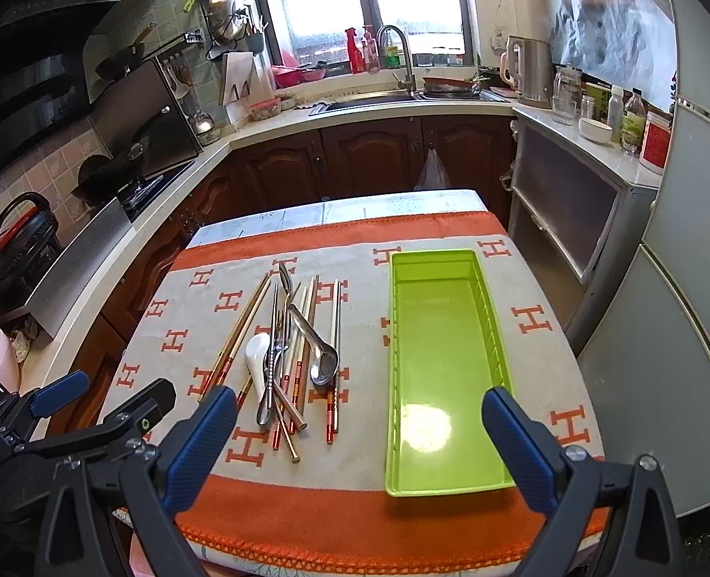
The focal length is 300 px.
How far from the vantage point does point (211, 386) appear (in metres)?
0.342

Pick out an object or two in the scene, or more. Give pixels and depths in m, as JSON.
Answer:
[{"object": "empty lime-green tray", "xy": [440, 372], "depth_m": 0.316}, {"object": "grey cabinet", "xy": [566, 209], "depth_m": 0.693}]

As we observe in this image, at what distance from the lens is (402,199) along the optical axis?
610 millimetres

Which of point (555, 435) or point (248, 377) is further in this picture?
point (248, 377)

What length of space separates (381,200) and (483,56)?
1.270 m

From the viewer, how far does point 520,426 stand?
0.082m

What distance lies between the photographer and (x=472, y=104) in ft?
2.885

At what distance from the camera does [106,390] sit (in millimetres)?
424

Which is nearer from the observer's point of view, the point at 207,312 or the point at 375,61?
the point at 207,312

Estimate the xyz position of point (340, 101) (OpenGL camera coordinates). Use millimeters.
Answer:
(-72, 881, -1226)

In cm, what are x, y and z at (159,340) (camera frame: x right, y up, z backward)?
(-32.6, -8.2, -42.3)

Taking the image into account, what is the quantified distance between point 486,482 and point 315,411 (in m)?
0.193

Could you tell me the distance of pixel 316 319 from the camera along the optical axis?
15.89 inches

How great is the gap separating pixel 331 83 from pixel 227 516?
1670 millimetres

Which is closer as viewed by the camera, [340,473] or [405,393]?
[340,473]

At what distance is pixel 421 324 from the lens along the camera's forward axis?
0.368m

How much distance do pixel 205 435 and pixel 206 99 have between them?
4.509ft

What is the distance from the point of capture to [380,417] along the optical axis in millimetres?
291
